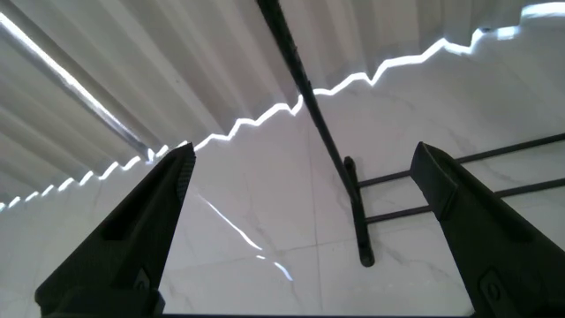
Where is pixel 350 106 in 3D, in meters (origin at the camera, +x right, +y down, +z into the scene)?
(0.312, -0.234, 1.281)

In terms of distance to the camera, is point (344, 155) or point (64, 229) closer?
point (344, 155)

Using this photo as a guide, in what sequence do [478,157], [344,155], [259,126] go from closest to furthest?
[478,157] → [344,155] → [259,126]

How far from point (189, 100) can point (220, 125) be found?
0.197m

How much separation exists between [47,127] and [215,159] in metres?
0.885

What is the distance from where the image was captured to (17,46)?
1.149 meters

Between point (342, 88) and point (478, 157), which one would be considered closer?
point (478, 157)

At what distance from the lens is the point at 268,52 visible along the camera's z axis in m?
1.227

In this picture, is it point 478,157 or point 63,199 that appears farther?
point 63,199

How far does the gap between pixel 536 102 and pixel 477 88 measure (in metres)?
0.182

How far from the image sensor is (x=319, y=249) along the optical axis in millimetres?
941

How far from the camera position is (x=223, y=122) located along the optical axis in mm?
1476

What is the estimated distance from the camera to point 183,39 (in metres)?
1.155

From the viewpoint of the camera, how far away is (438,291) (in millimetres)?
739

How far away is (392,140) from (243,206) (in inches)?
25.11

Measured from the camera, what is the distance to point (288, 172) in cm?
119.0

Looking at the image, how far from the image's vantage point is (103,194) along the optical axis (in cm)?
161.7

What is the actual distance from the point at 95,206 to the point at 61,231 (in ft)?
0.772

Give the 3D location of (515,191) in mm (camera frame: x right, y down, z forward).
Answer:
(666, 91, 812)

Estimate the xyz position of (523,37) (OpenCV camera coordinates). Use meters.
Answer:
(0.953, -0.476, 1.123)

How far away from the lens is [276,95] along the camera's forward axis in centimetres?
140.1

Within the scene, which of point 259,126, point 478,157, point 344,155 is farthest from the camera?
point 259,126

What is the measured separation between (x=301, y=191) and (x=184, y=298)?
570mm
